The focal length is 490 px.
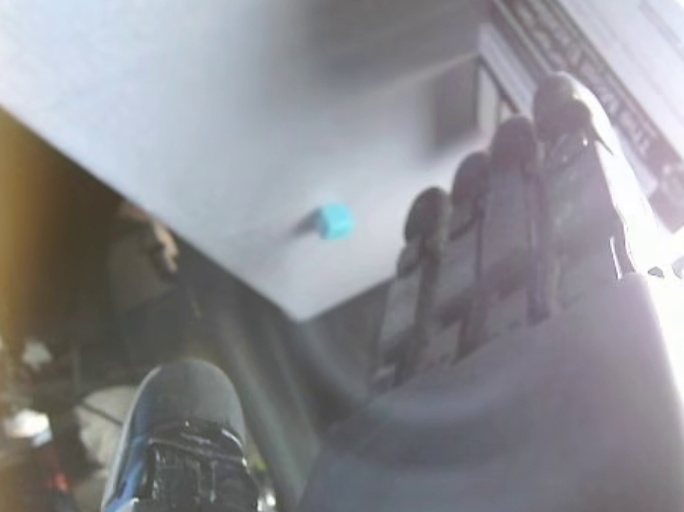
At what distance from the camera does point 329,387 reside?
69.7 cm

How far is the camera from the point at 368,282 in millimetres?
606

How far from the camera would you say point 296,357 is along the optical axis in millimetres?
727

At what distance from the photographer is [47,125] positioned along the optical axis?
29.1cm

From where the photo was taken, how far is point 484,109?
35.9 centimetres

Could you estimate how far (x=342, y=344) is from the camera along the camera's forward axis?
27.68 inches

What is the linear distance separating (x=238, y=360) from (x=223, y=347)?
3.5 centimetres

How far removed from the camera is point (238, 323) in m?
0.764

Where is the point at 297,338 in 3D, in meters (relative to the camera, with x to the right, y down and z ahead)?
(-0.063, 0.119, 0.731)

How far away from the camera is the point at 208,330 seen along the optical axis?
0.777 meters

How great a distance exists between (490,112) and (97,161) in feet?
0.830

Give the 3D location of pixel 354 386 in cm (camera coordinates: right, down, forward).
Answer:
(1.7, 17.9, 67.7)

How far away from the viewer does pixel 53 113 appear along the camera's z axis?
28.6 centimetres

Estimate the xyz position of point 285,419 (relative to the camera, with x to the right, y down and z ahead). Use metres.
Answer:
(-0.077, 0.226, 0.696)
